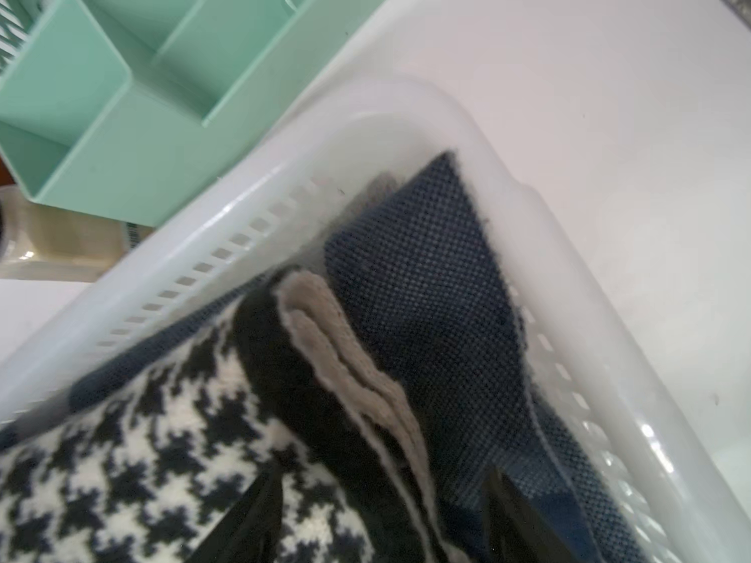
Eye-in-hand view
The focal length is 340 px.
What's the left-right and up-down distance between where the gripper is pointing and the navy cloth at column 427, row 292 in mm?
15 millimetres right, then 40 millimetres up
Determine the axial distance between the fingertips and the navy cloth at column 427, row 292. Give it in mm.
36 millimetres
